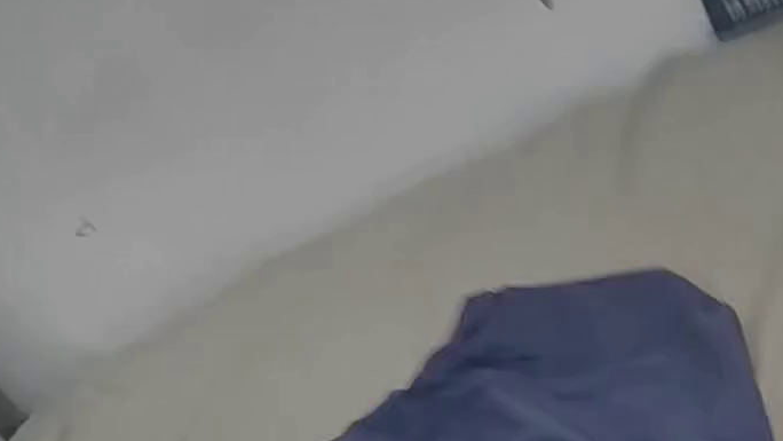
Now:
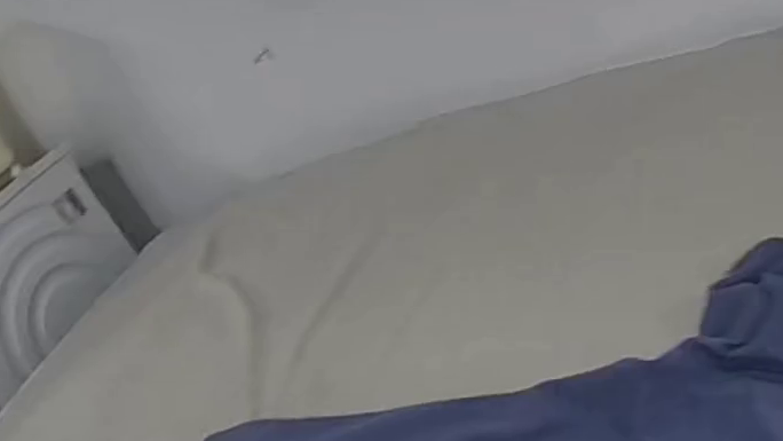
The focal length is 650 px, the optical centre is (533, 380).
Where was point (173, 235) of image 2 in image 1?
[37, 420]
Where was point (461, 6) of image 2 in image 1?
[261, 145]
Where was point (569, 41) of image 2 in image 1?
[373, 160]
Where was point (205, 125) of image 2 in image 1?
[46, 304]
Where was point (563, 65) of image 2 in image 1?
[373, 185]
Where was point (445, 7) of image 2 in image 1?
[246, 149]
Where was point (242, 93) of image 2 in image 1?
[73, 267]
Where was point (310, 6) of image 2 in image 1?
[119, 170]
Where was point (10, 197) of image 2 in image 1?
out of view
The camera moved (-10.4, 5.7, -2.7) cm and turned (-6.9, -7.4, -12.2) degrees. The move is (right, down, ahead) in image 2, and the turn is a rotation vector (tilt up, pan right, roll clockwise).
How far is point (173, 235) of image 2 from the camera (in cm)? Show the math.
Same point in image 1: (37, 420)
Lens distortion: too large to triangulate
Depth by eye ≈ 128.0 cm
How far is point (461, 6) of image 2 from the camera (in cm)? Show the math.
Same point in image 1: (261, 145)
Lens distortion: too large to triangulate
Depth by eye ≈ 102.5 cm
